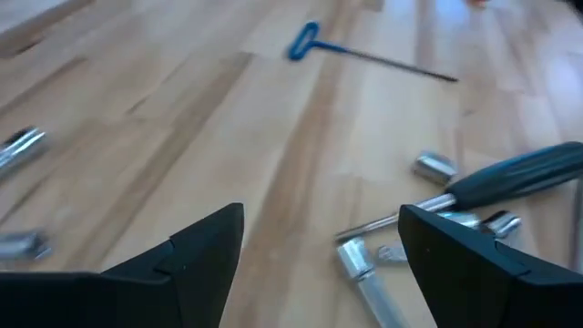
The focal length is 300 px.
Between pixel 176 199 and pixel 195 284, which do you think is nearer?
pixel 195 284

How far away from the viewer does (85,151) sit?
0.680 ft

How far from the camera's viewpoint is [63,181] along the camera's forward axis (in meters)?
0.19

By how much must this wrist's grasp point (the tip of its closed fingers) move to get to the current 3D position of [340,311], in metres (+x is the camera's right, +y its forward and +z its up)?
(0.014, 0.047, -0.058)

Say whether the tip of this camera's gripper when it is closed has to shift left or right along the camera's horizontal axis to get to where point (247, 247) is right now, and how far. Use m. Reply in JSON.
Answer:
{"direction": "left", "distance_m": 0.038}

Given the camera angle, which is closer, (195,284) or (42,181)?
(195,284)

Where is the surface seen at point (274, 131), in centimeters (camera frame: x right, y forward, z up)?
(-1.5, 23.4, 2.8)

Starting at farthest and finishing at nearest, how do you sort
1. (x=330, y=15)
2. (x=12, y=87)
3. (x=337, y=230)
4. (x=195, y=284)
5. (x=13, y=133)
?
(x=330, y=15) > (x=12, y=87) > (x=13, y=133) > (x=337, y=230) > (x=195, y=284)

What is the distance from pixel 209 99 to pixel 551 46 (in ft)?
1.36

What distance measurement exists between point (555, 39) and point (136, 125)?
0.50 metres

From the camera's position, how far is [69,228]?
172 millimetres

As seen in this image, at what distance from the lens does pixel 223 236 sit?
3.35 inches

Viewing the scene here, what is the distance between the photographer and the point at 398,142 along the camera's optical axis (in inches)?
9.35

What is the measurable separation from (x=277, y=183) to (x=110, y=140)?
128 mm

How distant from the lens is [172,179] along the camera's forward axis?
7.84 inches

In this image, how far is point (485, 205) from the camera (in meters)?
0.19

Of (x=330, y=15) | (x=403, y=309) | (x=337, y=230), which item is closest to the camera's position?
(x=403, y=309)

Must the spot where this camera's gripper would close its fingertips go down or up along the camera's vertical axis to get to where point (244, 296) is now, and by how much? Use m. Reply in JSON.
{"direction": "down", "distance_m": 0.050}

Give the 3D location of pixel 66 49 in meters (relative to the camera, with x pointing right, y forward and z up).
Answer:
(-0.218, 0.279, 0.112)

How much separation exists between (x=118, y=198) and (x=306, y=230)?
0.398 ft

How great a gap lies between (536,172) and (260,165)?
188 mm

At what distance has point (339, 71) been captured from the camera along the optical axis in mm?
292

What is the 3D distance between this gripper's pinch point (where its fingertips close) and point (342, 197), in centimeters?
9.5

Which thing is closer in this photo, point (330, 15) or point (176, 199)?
point (176, 199)

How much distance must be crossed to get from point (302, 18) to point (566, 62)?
311mm

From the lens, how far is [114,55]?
0.918 ft

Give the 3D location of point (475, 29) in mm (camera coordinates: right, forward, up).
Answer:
(233, 374, 176)
